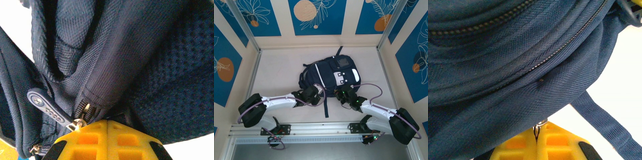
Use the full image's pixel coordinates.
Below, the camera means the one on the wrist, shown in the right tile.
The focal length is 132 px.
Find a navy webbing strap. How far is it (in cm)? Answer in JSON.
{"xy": [605, 125], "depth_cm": 14.2}
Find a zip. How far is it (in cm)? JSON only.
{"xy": [561, 49], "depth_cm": 7.3}
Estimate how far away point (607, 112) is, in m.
0.146
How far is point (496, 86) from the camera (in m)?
0.066
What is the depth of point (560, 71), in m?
0.073
